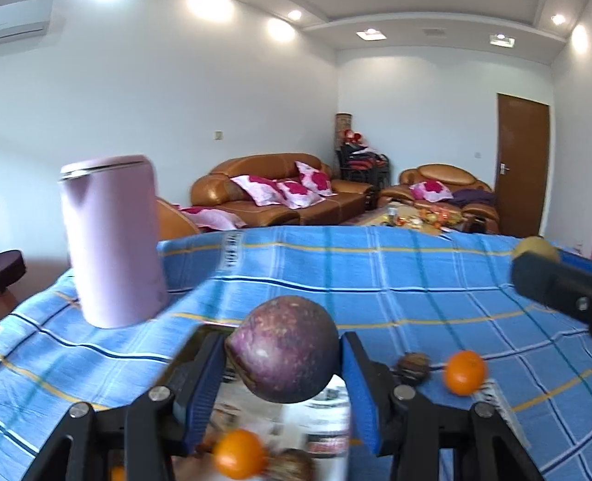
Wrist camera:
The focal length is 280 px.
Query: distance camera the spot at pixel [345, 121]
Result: The spot at pixel [345, 121] appears at a camera distance of 4.33 meters.
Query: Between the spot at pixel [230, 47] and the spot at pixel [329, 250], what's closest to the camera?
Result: Of the spot at pixel [230, 47] and the spot at pixel [329, 250], the one in front from the camera's view is the spot at pixel [329, 250].
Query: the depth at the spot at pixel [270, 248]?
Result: Relative to the camera, the spot at pixel [270, 248] sits at a depth of 0.44 meters.
